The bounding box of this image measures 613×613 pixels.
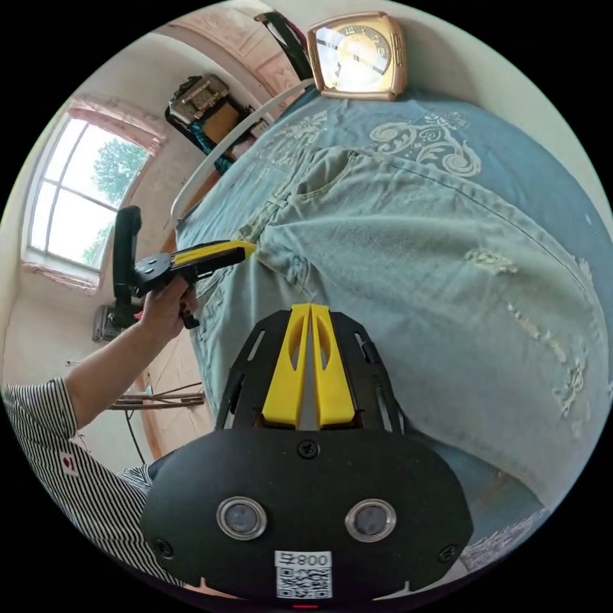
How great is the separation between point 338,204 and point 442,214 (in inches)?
7.74

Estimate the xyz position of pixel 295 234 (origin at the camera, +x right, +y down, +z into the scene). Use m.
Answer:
(-0.025, -0.145, 0.320)

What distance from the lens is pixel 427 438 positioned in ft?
0.577

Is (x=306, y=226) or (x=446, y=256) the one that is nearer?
(x=446, y=256)

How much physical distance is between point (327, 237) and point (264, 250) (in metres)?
0.151

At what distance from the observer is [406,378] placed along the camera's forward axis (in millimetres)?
198

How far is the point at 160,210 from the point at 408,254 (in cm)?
361.9

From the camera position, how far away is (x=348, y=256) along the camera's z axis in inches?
10.64

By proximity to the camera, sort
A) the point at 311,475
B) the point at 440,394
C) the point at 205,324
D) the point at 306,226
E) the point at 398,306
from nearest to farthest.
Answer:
the point at 311,475 < the point at 440,394 < the point at 398,306 < the point at 306,226 < the point at 205,324

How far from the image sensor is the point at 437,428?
16.9 cm

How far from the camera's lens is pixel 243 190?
53.1 centimetres

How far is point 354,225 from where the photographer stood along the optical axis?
28.3cm

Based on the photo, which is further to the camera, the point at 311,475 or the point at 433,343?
the point at 433,343

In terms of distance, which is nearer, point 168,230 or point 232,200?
point 232,200

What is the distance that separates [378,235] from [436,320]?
157mm

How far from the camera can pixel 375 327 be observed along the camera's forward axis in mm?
240

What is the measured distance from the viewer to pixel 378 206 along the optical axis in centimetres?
28.6

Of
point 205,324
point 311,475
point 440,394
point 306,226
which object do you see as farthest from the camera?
point 205,324

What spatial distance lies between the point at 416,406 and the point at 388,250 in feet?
0.727

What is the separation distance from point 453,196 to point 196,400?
1.715 metres

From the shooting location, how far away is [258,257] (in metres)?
0.375

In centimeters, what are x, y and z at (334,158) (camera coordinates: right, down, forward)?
(5.9, -36.8, 33.6)

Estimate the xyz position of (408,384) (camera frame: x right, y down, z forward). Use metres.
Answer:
(0.123, 0.088, 0.194)
